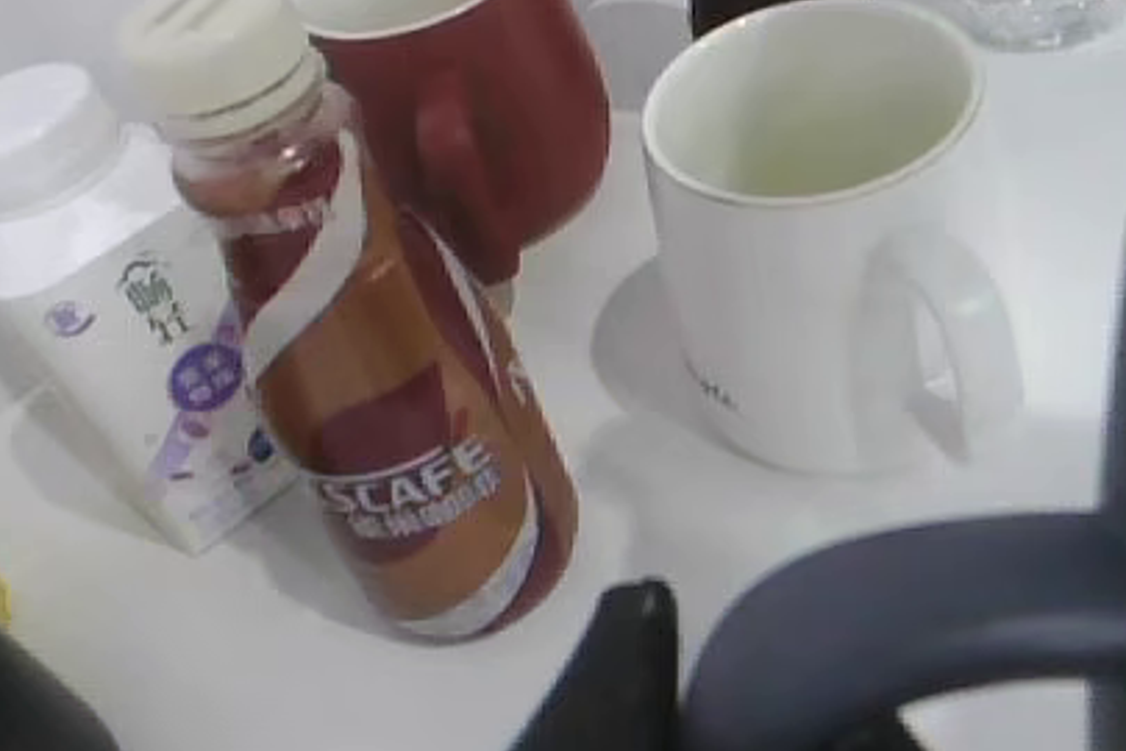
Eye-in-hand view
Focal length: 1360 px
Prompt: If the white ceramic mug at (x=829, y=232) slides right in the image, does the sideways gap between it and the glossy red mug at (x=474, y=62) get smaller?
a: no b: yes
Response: a

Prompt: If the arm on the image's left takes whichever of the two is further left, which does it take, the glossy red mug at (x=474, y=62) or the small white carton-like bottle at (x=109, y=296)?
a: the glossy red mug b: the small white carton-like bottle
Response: b

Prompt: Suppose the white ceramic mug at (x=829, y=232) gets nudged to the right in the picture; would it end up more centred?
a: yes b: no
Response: b

